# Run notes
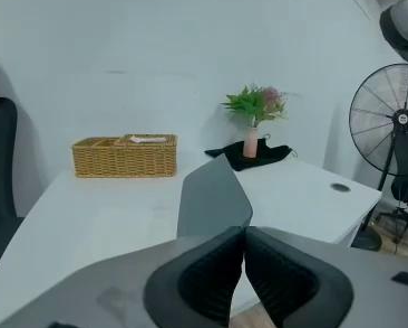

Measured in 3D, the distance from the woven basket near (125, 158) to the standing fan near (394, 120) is fifty-eight inches.
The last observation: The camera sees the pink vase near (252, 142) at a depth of twenty-six inches.
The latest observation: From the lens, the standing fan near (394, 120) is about twenty-six inches away.
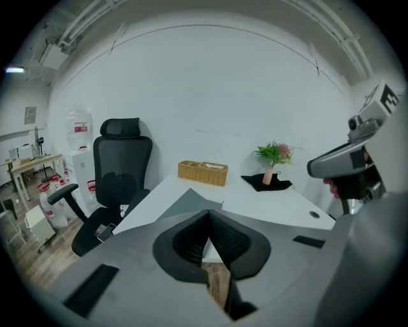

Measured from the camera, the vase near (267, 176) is twenty-four inches away.
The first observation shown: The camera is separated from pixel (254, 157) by twenty-six inches.
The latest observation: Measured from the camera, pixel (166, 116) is twenty-five inches away.
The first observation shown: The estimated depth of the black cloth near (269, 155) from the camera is twenty-seven inches.
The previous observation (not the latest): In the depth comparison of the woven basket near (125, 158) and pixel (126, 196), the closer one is pixel (126, 196).
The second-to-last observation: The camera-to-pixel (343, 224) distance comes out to ten inches.
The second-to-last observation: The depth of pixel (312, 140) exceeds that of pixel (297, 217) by twenty-seven inches.
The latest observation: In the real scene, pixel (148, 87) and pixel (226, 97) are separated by twenty-four inches, point to point.
